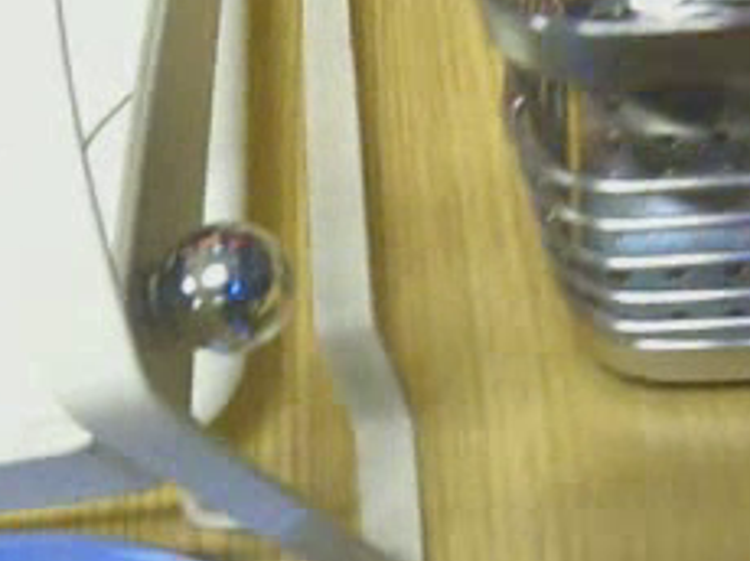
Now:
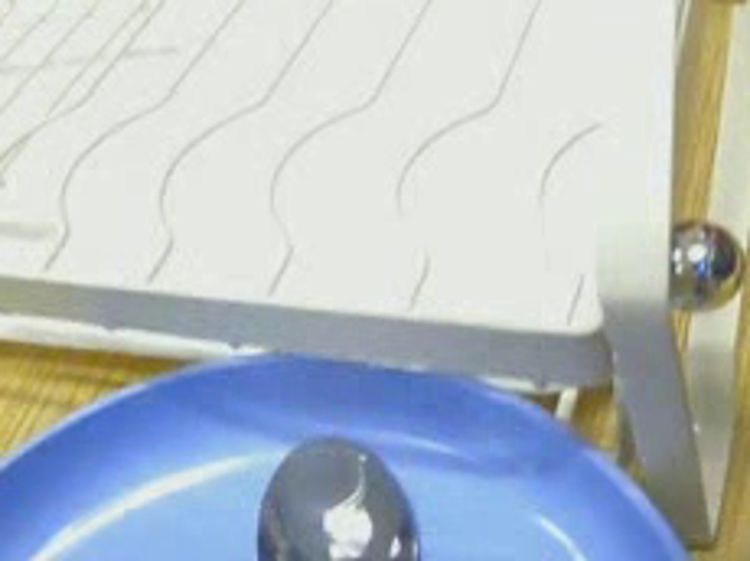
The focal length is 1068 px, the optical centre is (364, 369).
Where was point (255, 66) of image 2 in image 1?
out of view
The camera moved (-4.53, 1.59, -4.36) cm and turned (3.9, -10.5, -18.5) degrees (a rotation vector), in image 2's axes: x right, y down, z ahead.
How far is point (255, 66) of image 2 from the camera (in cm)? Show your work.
Match in image 1: out of view, so can't triangulate
Depth by eye ≈ 37.1 cm
